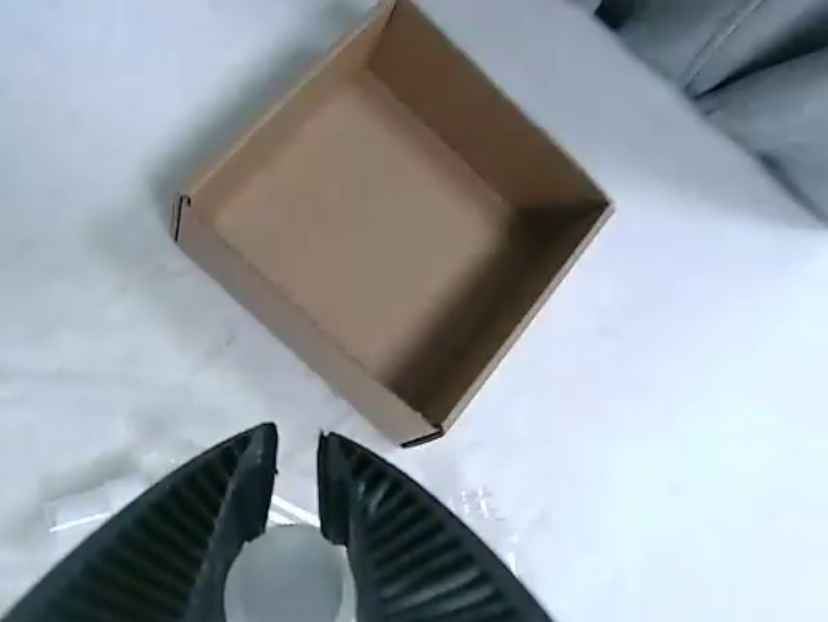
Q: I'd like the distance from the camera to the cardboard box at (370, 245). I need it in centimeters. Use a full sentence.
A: The cardboard box at (370, 245) appears at a camera distance of 37.4 centimeters.
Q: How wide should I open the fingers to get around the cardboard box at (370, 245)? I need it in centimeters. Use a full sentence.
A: The width of the cardboard box at (370, 245) is 15.1 centimeters.
